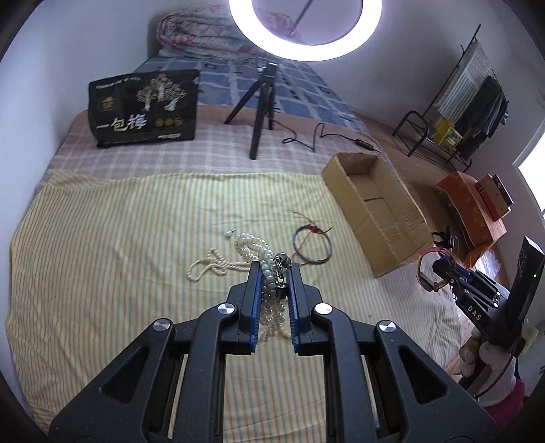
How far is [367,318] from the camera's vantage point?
28.9 cm

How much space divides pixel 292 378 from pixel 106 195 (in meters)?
0.393

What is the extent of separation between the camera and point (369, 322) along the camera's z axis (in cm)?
28.6

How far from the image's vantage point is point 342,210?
0.402 meters

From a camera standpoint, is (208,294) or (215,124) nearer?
(208,294)

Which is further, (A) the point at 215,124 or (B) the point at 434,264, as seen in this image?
(A) the point at 215,124

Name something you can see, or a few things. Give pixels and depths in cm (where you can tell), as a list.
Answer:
- pearl necklace (212, 263)
- multi-strand pearl bracelet (260, 253)
- striped sheet (120, 239): 24.3 cm
- cord bracelet (312, 244)
- small earring (229, 232): 30.8 cm

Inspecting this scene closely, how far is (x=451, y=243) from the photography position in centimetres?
90.1

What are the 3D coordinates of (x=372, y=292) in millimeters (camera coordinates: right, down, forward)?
(174, 137, 322)

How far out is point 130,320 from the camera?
19.3cm

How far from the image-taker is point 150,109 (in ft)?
1.039

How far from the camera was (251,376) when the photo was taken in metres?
0.204

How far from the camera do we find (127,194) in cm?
28.2

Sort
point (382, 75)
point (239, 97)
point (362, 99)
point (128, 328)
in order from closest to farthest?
point (128, 328) < point (239, 97) < point (382, 75) < point (362, 99)

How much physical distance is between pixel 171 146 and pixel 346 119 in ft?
2.226

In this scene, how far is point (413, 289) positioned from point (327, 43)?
0.509 m

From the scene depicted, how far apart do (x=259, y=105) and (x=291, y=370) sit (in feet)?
1.489

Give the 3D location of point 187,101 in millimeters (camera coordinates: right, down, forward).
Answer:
(-166, -219, 339)
